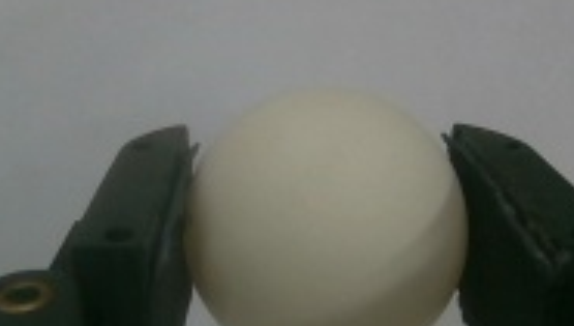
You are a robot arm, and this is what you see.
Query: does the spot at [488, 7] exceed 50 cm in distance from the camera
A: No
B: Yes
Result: A: No
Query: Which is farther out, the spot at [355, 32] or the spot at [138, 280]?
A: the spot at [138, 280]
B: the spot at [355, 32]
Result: B: the spot at [355, 32]
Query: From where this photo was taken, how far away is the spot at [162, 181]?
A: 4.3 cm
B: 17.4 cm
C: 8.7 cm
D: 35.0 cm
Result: C: 8.7 cm
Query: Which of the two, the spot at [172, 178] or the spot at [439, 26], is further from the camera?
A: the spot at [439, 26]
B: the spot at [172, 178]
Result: A: the spot at [439, 26]
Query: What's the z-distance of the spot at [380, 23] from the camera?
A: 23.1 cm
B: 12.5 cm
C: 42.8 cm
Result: A: 23.1 cm
